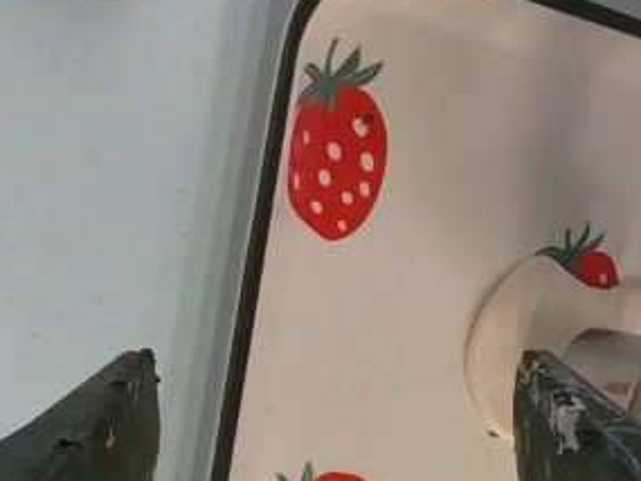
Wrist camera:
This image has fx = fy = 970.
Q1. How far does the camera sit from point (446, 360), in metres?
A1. 0.360 metres

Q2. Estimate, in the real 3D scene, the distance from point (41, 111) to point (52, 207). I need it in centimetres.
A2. 2.8 centimetres

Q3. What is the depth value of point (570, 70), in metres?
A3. 0.372 metres

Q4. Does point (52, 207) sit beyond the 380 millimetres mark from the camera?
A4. no

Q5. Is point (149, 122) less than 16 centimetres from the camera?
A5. no

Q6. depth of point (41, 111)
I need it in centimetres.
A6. 27.8 centimetres

